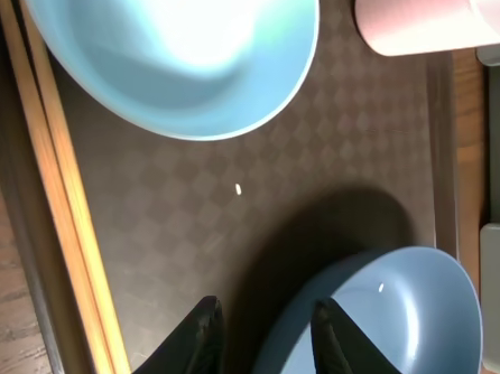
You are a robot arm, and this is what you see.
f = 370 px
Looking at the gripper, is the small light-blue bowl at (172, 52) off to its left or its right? Hmm, left.
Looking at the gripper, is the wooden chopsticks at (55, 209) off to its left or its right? Hmm, left.
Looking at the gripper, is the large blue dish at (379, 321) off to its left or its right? Hmm, right.
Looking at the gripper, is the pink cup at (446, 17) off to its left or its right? Hmm, right.
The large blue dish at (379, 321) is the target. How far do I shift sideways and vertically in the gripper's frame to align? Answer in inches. To line the gripper up with the large blue dish at (379, 321) in its own frame, it should move 3.4 in to the right and 5.8 in down.
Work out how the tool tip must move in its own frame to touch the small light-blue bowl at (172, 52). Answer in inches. Move 1.9 in to the left, 2.1 in up and 5.0 in forward.
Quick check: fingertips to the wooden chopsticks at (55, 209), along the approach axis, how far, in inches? Still 2.8 in.
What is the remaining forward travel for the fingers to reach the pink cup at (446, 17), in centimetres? The pink cup at (446, 17) is 14.3 cm ahead.
